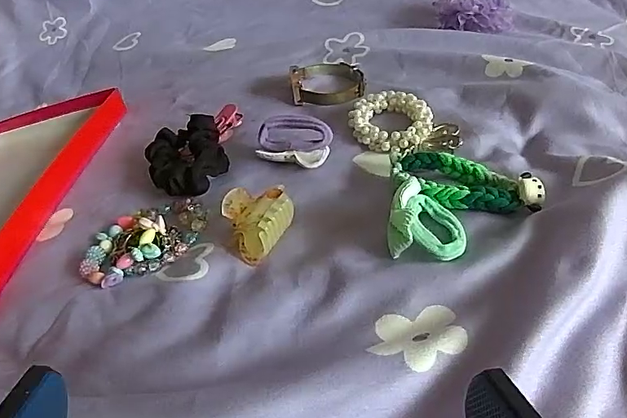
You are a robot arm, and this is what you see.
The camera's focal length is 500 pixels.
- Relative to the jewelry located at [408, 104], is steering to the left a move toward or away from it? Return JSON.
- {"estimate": "away from"}
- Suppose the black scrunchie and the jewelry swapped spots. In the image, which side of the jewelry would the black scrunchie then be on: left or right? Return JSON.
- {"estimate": "right"}
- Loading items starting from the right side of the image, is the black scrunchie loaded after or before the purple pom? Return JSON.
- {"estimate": "after"}
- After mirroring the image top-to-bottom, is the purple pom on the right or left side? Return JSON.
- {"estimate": "right"}
